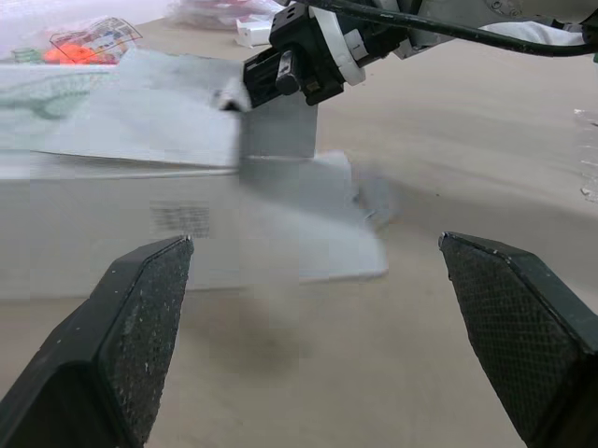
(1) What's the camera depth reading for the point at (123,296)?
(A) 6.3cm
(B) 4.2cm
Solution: A
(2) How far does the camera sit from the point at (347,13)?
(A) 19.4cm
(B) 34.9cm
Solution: A
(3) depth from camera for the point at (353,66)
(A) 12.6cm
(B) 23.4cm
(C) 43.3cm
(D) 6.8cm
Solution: B
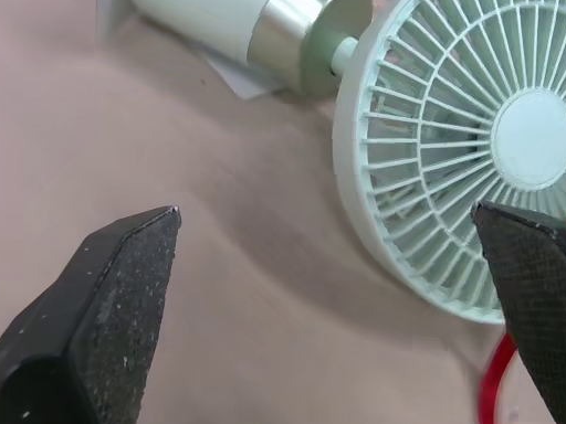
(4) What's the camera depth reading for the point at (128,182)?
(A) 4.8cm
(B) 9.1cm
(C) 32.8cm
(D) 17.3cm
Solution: D
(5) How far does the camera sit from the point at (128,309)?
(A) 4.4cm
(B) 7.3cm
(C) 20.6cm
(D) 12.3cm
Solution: B
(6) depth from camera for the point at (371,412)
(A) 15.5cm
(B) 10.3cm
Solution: A
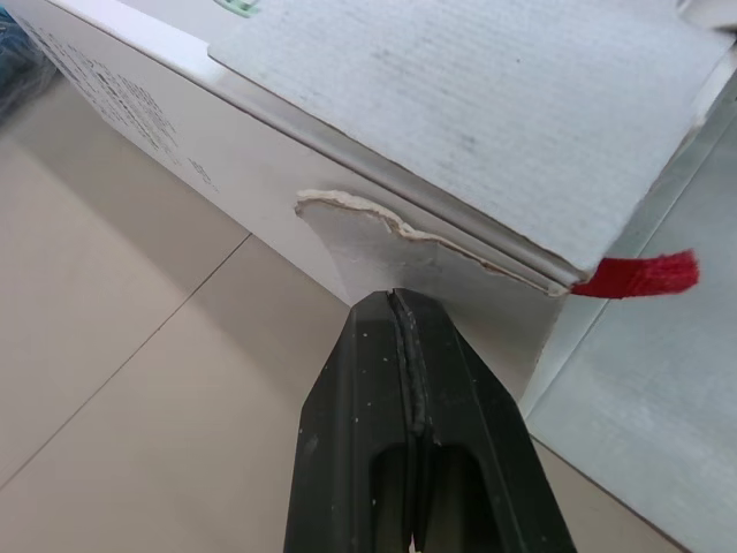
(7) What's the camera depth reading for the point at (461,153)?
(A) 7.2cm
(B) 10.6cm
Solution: A
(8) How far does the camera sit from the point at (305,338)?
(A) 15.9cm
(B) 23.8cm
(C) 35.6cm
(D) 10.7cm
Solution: A
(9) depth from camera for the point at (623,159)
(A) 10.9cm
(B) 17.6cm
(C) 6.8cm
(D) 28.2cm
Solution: C
